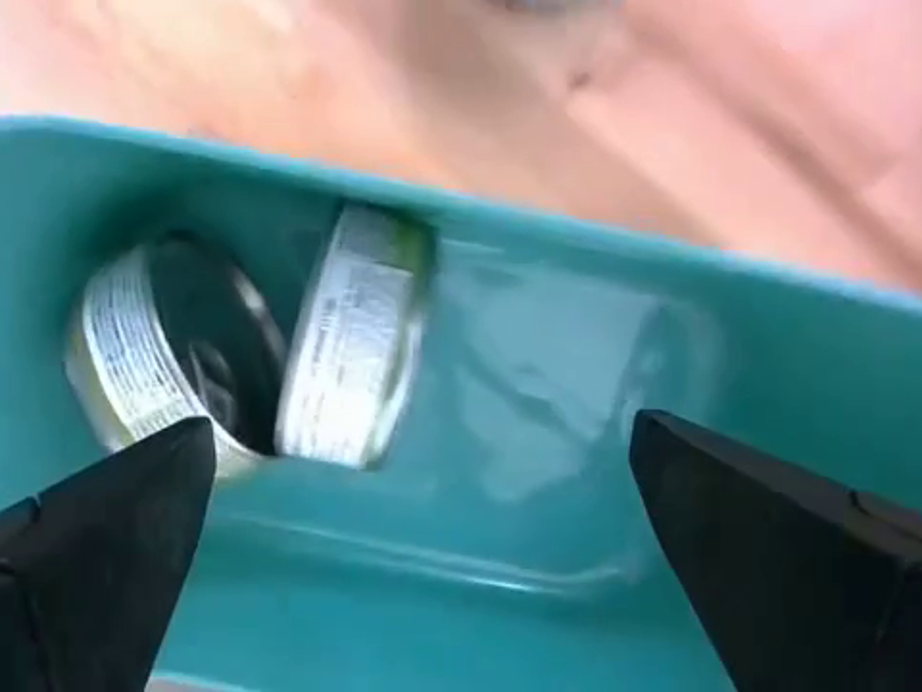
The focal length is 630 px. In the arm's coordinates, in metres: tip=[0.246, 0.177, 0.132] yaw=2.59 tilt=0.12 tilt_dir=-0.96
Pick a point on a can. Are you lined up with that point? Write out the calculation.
Can: at (350, 373)
Going straight down, the gripper lands at: (443, 282)
Error right in the image ≈ -0.025 m
Error up in the image ≈ -0.012 m
Image right, in the arm's axes = (cos(yaw), sin(yaw)) = (cos(2.59), sin(2.59)) = (-0.852, 0.524)
Image up, in the arm's axes = (-sin(yaw), cos(yaw)) = (-0.524, -0.852)
Move = error right × image right + error up × image up = -0.025 × (-0.852, 0.524) + (-0.012) × (-0.524, -0.852) = (0.028, -0.003) m
Target = tip + move = (0.246, 0.177) + (0.028, -0.003) = (0.274, 0.174) m
Length of the move = √(0.028² + (-0.003)²) = 0.028 m
Lined up (within 0.02 m)? 0.028 ≥ 0.02, so no
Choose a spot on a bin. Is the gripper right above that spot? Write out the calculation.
Bin: at (456, 569)
Going straight down, the gripper lands at: (443, 282)
Error right in the image ≈ 0.011 m
Error up in the image ≈ -0.131 m
Image right, in the arm's axes = (cos(yaw), sin(yaw)) = (cos(2.59), sin(2.59)) = (-0.852, 0.524)
Image up, in the arm's axes = (-sin(yaw), cos(yaw)) = (-0.524, -0.852)
Move = error right × image right + error up × image up = 0.011 × (-0.852, 0.524) + (-0.131) × (-0.524, -0.852) = (0.059, 0.117) m
Target = tip + move = (0.246, 0.177) + (0.059, 0.117) = (0.305, 0.294) m
Length of the move = √(0.059² + 0.117²) = 0.131 m
Lined up (within 0.02 m)? 0.131 ≥ 0.02, so no
